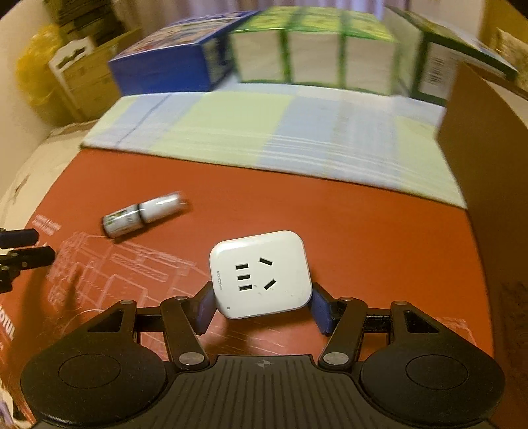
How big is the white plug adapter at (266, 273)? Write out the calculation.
Real span ≈ 4.9 cm
Edge pixels: (213, 283), (308, 266)
Apparent span = sqrt((308 - 213)^2 + (283 - 266)^2) = 97 px
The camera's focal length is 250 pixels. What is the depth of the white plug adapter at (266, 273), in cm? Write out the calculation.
Depth = focal length * real span / apparent span = 250 * 4.9 / 97 = 12.6 cm
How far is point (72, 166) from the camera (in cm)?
31.1
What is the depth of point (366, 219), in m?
0.205
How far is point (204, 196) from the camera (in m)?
0.238
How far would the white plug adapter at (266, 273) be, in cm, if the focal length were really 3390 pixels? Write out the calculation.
Depth = focal length * real span / apparent span = 3390 * 4.9 / 97 = 171.2 cm
